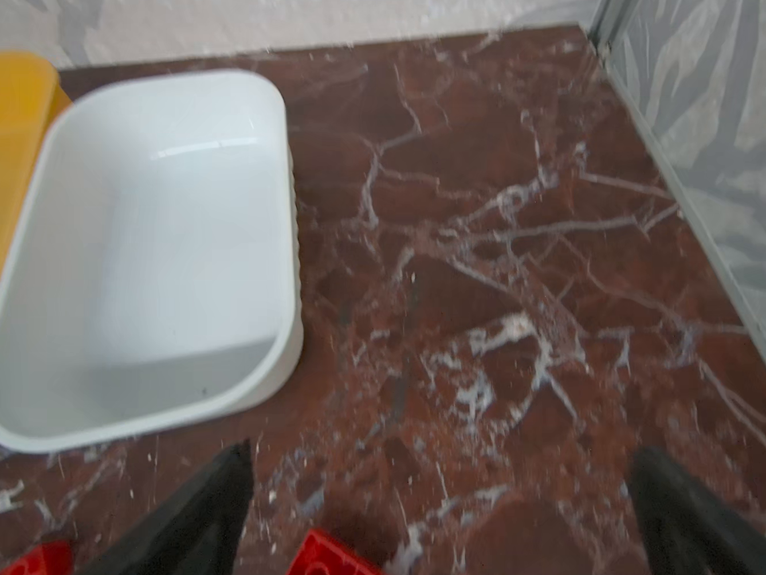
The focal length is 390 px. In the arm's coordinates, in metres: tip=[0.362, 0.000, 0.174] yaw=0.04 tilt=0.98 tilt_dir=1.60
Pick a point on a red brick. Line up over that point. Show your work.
Red brick: at (329, 558)
Spot straight below the gripper: (430, 468)
Error right in the picture ≈ -0.055 m
Error up in the picture ≈ -0.039 m
Picture right, in the arm's axes = (cos(yaw), sin(yaw)) = (cos(0.04), sin(0.04)) = (0.999, 0.040)
Picture up, in the arm's axes = (-sin(yaw), cos(yaw)) = (-0.040, 0.999)
Move = error right * picture right + error up * picture up = -0.055 * (0.999, 0.040) + (-0.039) * (-0.040, 0.999) = (-0.053, -0.041) m
Target = tip + move = (0.362, 0.000) + (-0.053, -0.041) = (0.309, -0.041) m
Length of the move = sqrt((-0.053)^2 + (-0.041)^2) = 0.067 m
Lined up already (within 0.02 m)? 0.067 >= 0.02, so no
